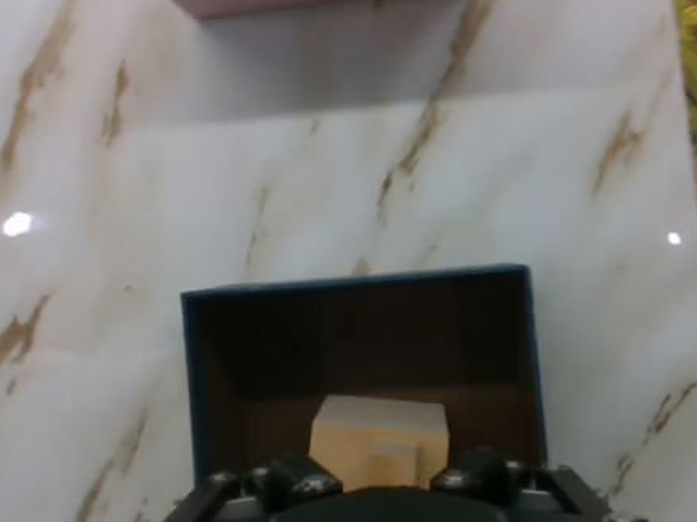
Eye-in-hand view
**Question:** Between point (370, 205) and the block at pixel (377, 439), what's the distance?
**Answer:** 12.1 centimeters

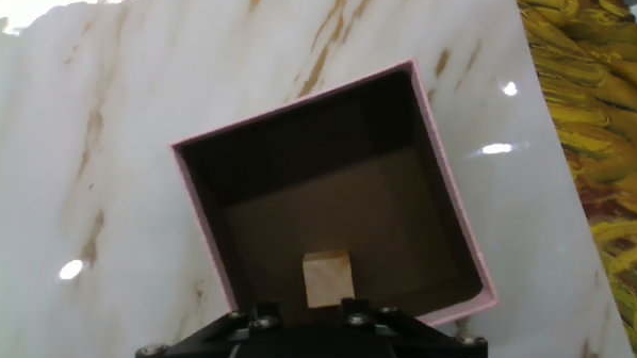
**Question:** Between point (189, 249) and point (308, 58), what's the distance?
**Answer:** 15.8 centimeters

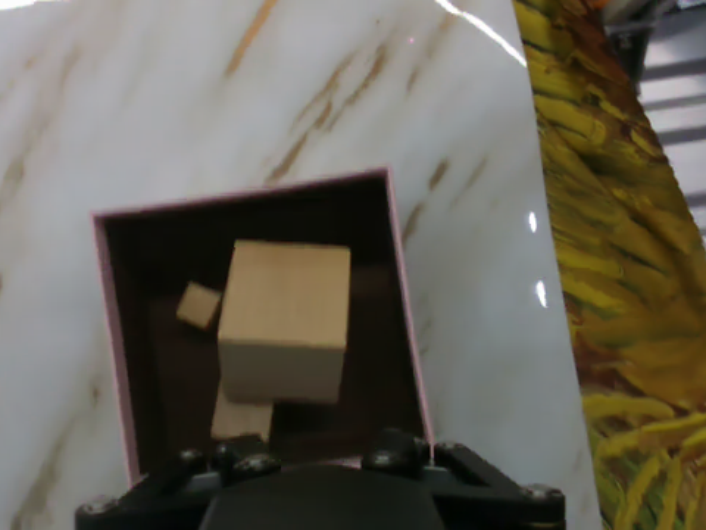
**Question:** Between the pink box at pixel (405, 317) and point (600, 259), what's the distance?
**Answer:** 13.0 centimeters

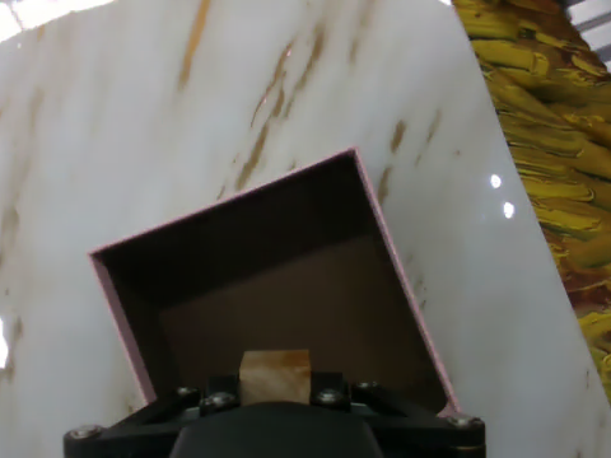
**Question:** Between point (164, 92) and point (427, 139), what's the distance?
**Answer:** 16.3 centimeters

